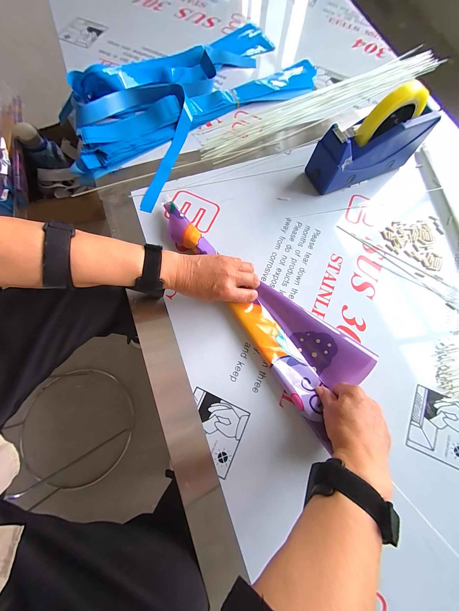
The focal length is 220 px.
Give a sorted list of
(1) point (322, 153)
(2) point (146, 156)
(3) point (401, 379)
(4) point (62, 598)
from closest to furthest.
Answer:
1. (4) point (62, 598)
2. (3) point (401, 379)
3. (1) point (322, 153)
4. (2) point (146, 156)

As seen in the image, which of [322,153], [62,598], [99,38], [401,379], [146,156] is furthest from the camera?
[99,38]

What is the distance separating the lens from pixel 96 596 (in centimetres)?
24.5

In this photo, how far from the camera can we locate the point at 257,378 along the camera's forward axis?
345 mm

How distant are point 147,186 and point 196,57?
0.36 m

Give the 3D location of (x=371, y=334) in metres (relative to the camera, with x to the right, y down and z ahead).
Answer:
(0.235, 0.048, 0.370)

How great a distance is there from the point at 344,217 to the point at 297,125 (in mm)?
246

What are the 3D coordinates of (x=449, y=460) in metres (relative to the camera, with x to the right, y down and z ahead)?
(0.319, 0.225, 0.325)

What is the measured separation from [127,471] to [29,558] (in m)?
0.54

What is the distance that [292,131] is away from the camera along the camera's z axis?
48.7 centimetres

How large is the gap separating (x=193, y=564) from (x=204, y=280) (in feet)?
1.19

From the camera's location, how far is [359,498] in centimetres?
18.5

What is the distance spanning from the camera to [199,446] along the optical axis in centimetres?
50.3

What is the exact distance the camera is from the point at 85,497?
2.243ft

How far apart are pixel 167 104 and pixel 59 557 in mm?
741

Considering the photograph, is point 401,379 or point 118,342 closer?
point 401,379

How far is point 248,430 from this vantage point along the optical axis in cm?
32.8

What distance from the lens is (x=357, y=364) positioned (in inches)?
13.03

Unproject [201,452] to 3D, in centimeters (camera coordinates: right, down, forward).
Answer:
(-6.1, 32.1, 48.8)

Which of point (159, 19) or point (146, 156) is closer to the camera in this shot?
point (146, 156)

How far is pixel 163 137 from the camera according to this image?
0.46 metres

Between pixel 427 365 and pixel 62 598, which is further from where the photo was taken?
pixel 427 365

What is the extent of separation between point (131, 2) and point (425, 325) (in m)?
1.11
